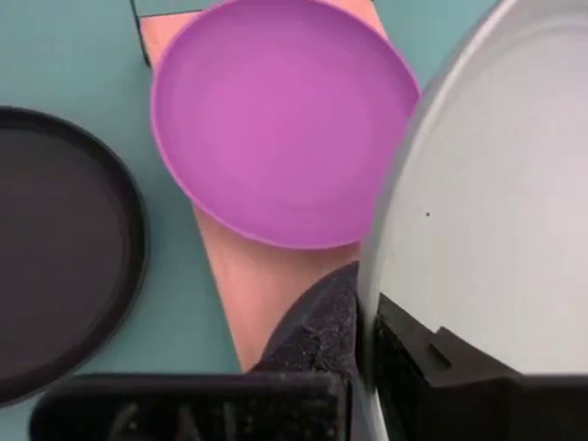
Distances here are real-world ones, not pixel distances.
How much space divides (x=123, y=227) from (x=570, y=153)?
0.268 metres

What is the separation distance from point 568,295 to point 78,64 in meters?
0.359

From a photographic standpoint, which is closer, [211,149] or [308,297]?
[308,297]

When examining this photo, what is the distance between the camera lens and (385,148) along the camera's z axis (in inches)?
11.64

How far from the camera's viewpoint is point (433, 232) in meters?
0.110

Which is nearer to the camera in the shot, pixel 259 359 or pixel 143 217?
pixel 259 359

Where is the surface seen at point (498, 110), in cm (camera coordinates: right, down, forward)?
(5.8, -3.1, 10.9)

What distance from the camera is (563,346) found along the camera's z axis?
148 mm

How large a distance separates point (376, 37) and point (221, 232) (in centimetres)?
18.9

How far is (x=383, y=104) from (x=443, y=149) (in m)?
0.215

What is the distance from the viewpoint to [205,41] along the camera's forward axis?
27.9 cm

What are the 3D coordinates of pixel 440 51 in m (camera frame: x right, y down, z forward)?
(0.145, -0.167, 0.386)

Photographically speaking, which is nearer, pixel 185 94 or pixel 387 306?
pixel 387 306

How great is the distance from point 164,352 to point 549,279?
23.9 cm

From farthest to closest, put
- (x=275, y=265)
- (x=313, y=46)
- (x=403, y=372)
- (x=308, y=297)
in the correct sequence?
(x=313, y=46)
(x=275, y=265)
(x=308, y=297)
(x=403, y=372)

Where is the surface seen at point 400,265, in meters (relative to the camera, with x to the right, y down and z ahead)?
(0.029, 0.012, 0.107)

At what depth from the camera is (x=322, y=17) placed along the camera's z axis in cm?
30.4

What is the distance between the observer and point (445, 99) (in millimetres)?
84

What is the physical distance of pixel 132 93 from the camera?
32.4 centimetres

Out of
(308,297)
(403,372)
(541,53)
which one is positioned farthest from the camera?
(308,297)

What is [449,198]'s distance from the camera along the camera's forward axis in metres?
0.110

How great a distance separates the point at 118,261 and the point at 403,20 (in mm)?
340

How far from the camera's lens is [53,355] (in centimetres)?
25.8
